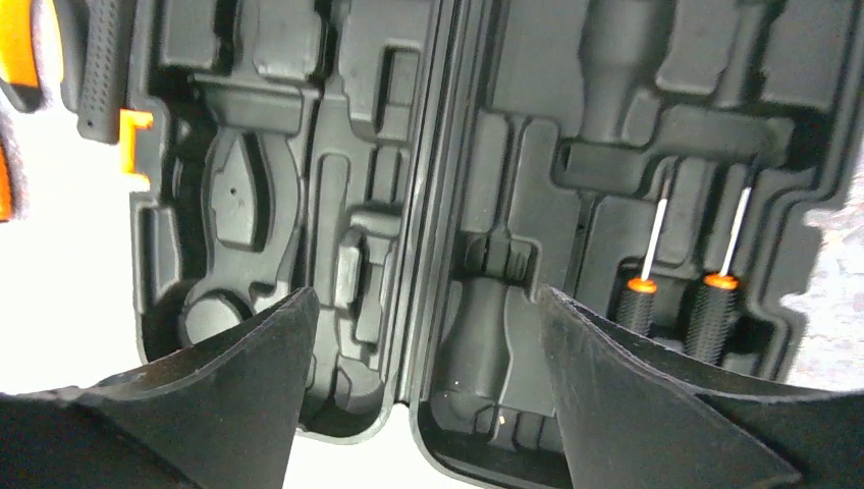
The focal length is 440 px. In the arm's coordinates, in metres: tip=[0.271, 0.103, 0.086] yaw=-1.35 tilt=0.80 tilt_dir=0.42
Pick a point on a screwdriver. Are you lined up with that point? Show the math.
Screwdriver: at (637, 294)
Going straight down, the gripper lands at: (448, 273)
Gap right in the picture ~ 0.079 m
Gap up in the picture ~ -0.008 m
Picture right, in the arm's axes = (cos(yaw), sin(yaw)) = (cos(-1.35), sin(-1.35)) = (0.219, -0.976)
Picture up, in the arm's axes = (-sin(yaw), cos(yaw)) = (0.976, 0.219)
Move = gap right * picture right + gap up * picture up = 0.079 * (0.219, -0.976) + (-0.008) * (0.976, 0.219) = (0.009, -0.079) m
Goal = tip + move = (0.271, 0.103) + (0.009, -0.079) = (0.280, 0.024) m
Length of the move = sqrt(0.009**2 + (-0.079)**2) = 0.080 m
Lined up (within 0.02 m)? 0.080 >= 0.02, so no
